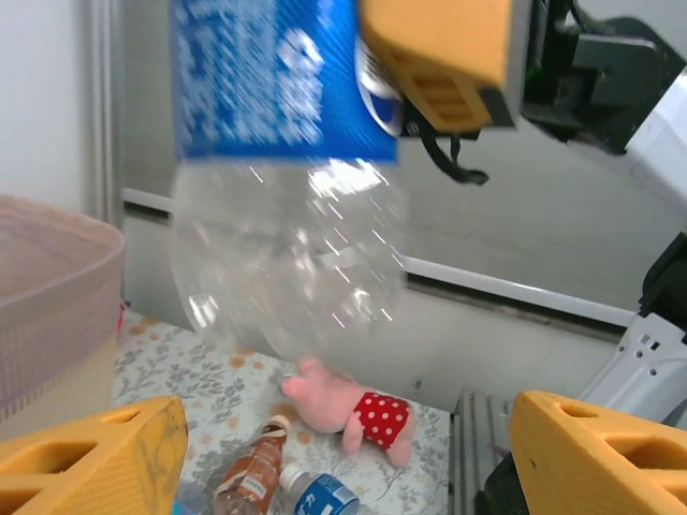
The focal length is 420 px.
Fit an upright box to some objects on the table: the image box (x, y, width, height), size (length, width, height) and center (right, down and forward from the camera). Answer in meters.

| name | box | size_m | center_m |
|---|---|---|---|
| pink plush pig | [281, 358, 134, 110] | [0.194, 0.064, 0.080] | [0.005, 0.228, 0.602] |

